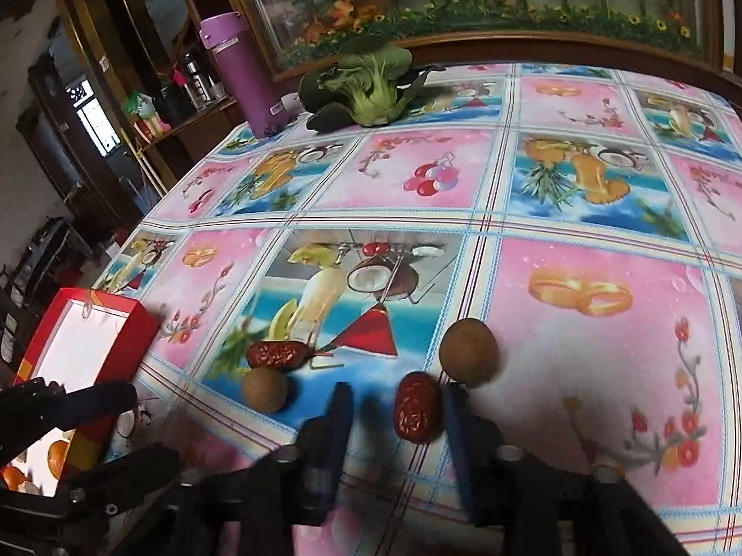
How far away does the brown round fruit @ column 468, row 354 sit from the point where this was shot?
The camera is 0.114 metres from the brown round fruit @ column 468, row 354.
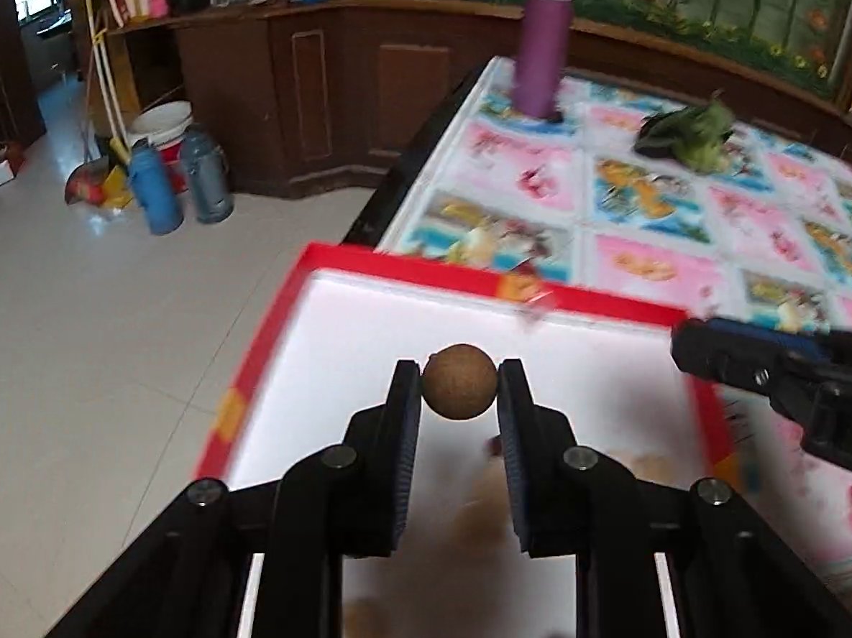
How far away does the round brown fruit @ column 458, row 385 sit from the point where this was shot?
The camera is 0.107 metres from the round brown fruit @ column 458, row 385.
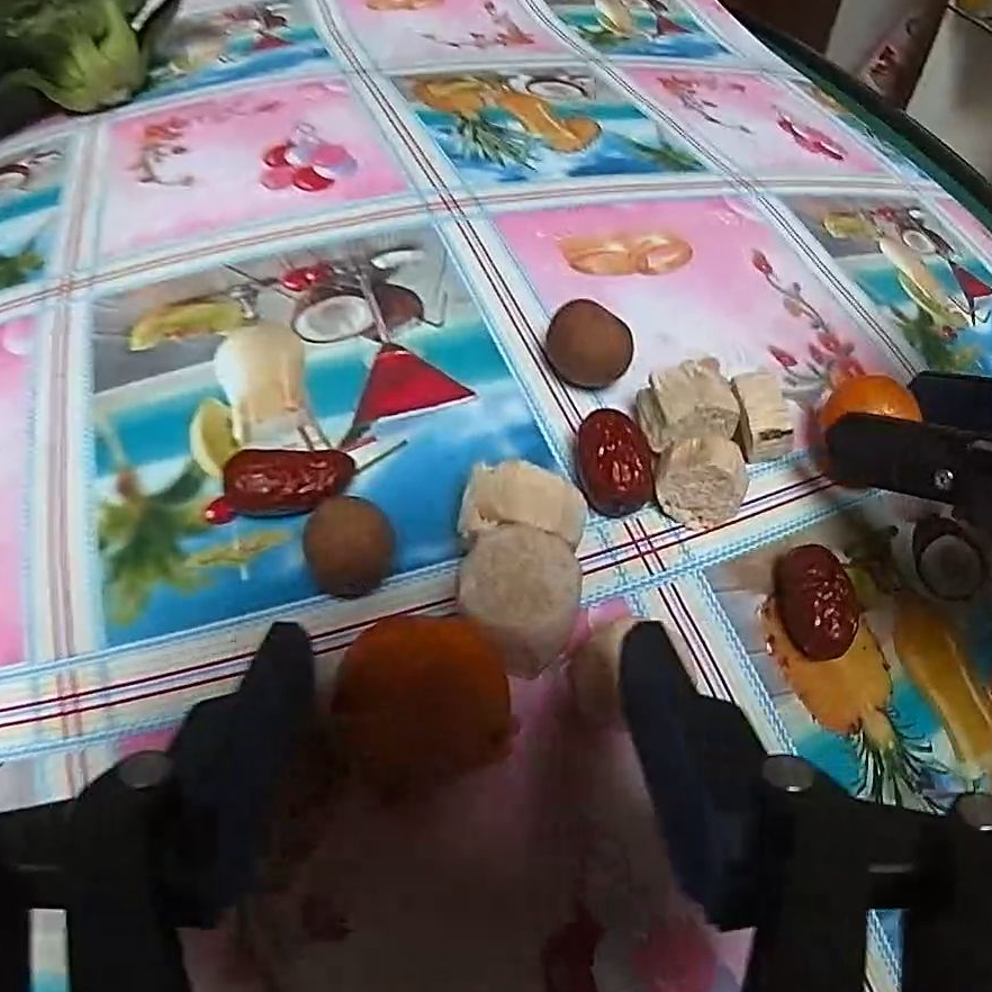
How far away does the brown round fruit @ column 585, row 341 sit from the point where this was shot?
The camera is 0.181 metres from the brown round fruit @ column 585, row 341.
